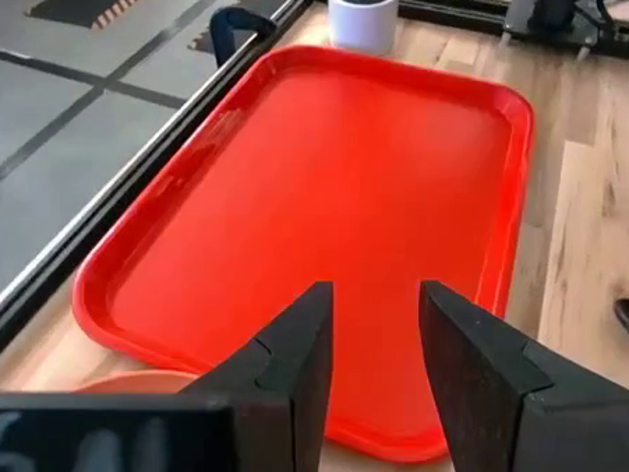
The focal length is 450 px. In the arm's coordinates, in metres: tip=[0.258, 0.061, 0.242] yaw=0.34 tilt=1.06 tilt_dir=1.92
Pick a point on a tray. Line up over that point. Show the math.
Tray: pixel (324, 207)
Going straight down, the gripper lands: below the picture
Gap right in the picture ~ -0.034 m
Gap up in the picture ~ 0.259 m
Picture right, in the arm's axes = (cos(yaw), sin(yaw)) = (cos(0.34), sin(0.34)) = (0.943, 0.333)
Picture up, in the arm's axes = (-sin(yaw), cos(yaw)) = (-0.333, 0.943)
Move = gap right * picture right + gap up * picture up = -0.034 * (0.943, 0.333) + 0.259 * (-0.333, 0.943) = (-0.118, 0.233) m
New position = tip + move = (0.258, 0.061) + (-0.118, 0.233) = (0.140, 0.294) m
Distance to move = sqrt((-0.118)**2 + 0.233**2) = 0.261 m
Already lined up (within 0.02 m)? 0.261 >= 0.02, so no
